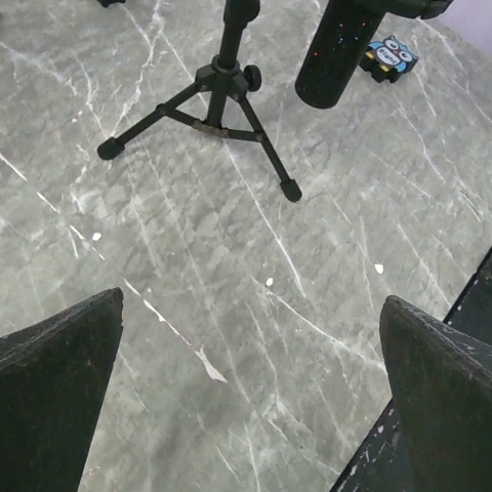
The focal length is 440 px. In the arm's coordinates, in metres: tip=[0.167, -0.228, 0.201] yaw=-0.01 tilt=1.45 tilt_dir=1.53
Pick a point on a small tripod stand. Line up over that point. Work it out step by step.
Small tripod stand: at (226, 81)
Spot straight below the gripper: (188, 412)
Error right in the picture: about -0.004 m
Error up in the picture: about 0.237 m
Picture right, in the arm's axes = (cos(yaw), sin(yaw)) = (cos(-0.01), sin(-0.01)) = (1.000, -0.010)
Picture up, in the arm's axes = (-sin(yaw), cos(yaw)) = (0.010, 1.000)
Move = error right * picture right + error up * picture up = -0.004 * (1.000, -0.010) + 0.237 * (0.010, 1.000) = (-0.002, 0.237) m
New position = tip + move = (0.167, -0.228) + (-0.002, 0.237) = (0.165, 0.009) m
Length of the move = sqrt((-0.002)^2 + 0.237^2) = 0.237 m
Lined up before the move (within 0.02 m)? 0.237 >= 0.02, so no
